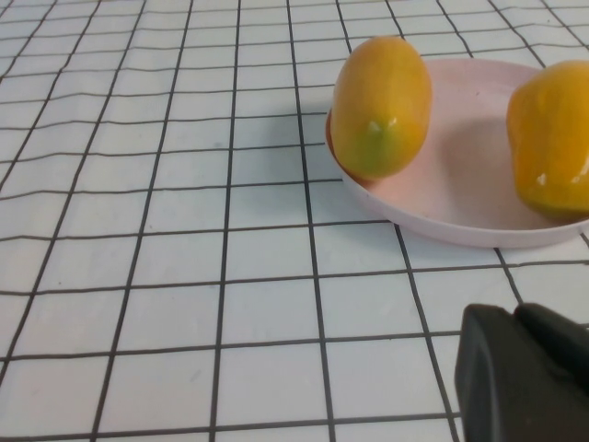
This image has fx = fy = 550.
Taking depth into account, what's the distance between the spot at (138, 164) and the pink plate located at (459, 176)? 20.6 cm
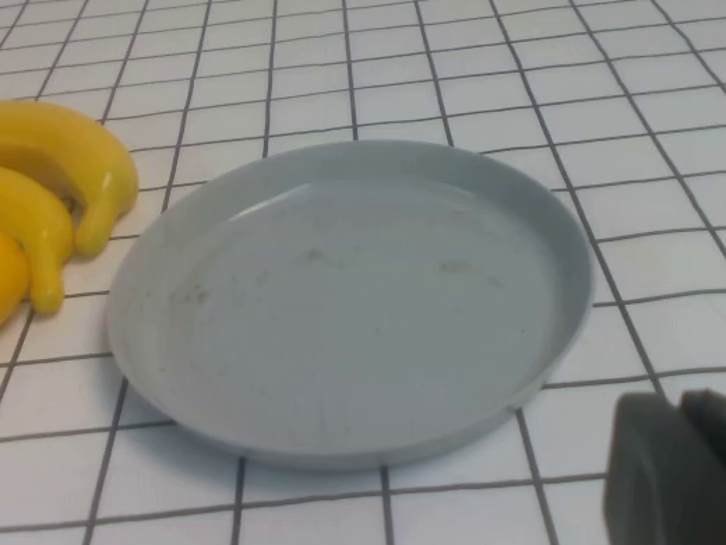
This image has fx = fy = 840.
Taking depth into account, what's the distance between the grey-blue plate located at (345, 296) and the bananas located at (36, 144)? 18.7 cm
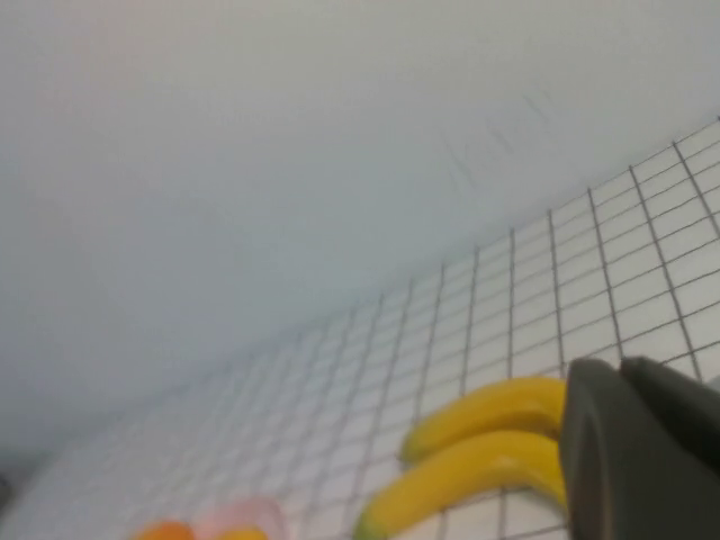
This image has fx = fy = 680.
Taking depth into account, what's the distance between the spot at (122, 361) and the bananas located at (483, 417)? 73.9 cm
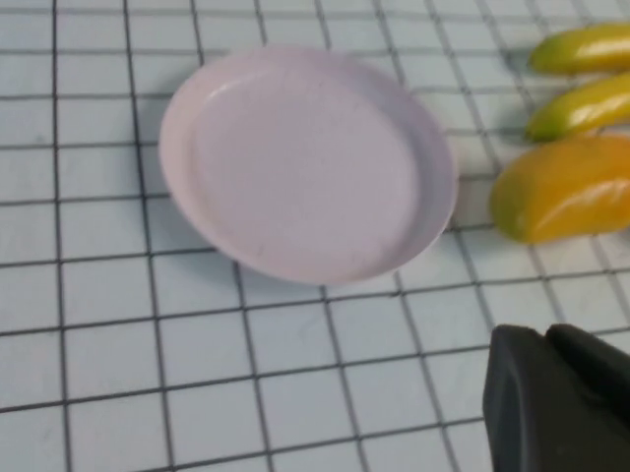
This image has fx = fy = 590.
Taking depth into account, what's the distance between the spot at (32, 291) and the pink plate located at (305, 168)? 17.5 cm
